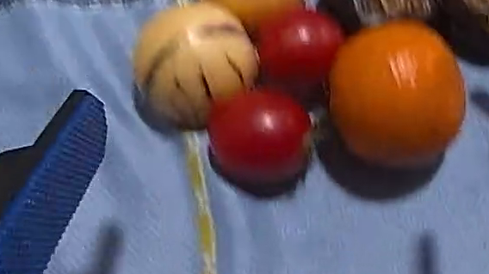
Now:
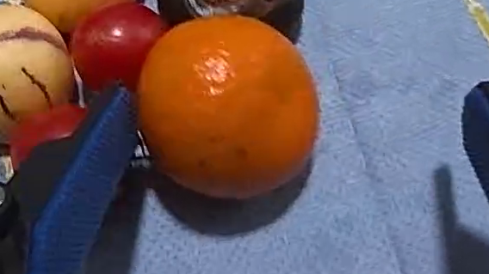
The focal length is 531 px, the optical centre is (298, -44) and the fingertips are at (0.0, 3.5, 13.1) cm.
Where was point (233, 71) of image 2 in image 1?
[415, 68]
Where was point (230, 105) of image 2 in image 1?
[417, 91]
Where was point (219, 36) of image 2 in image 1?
[403, 40]
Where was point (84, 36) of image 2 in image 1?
[279, 33]
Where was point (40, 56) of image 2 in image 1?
[239, 47]
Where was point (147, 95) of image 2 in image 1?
[340, 84]
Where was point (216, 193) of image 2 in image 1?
[389, 164]
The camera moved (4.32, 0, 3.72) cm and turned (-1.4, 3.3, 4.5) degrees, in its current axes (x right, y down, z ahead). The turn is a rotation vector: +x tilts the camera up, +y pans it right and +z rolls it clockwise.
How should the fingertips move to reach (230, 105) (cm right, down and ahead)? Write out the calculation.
In image 1: (417, 91)
Lens distortion: small
Corrected for the turn = (417, 91) rotated by (1.4, -3.3, -4.5) degrees = (394, 67)
Shift in x = 394 - 230 = 164 px
Pixels from centre = 394 - 298 = 96 px
Depth = (focal length * move right - pixels from centre * move ahead) / shift = (531 * 4.32 - 96 * 3.72) / 164 = (2293.92 - 357.12) / 164 = 1936.8 / 164 = 11.8 cm
Right of the camera = (x - centre x) * depth / focal length = (230 - 298) * 11.8 / 531 = -1.5 cm
Down from the camera = (y - centre y) * depth / focal length = (105 - (-44)) * 11.8 / 531 = 3.3 cm
From the fingertips = (right, down, depth) - fingertips = (-1.5, 3.3, 11.8) - (0.0, 3.5, 13.1) = (-1.5, -0.2, -1.3) cm
If I closed now, would that point be between the fingertips? yes
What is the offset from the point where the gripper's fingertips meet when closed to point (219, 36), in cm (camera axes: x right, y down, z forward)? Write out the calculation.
In image 1: (403, 40)
Lens distortion: small
Corrected for the turn = (403, 40) rotated by (1.4, -3.3, -4.5) degrees = (377, 19)
Shift in x = 377 - 219 = 158 px
Pixels from centre = 377 - 298 = 79 px
Depth = (focal length * move right - pixels from centre * move ahead) / shift = (531 * 4.32 - 79 * 3.72) / 158 = (2293.92 - 293.88) / 158 = 2000.04 / 158 = 12.7 cm
Right of the camera = (x - centre x) * depth / focal length = (219 - 298) * 12.7 / 531 = -1.9 cm
Down from the camera = (y - centre y) * depth / focal length = (36 - (-44)) * 12.7 / 531 = 1.9 cm
From the fingertips = (right, down, depth) - fingertips = (-1.9, 1.9, 12.7) - (0.0, 3.5, 13.1) = (-1.9, -1.6, -0.4) cm
If I closed now, would that point be between the fingertips? maybe
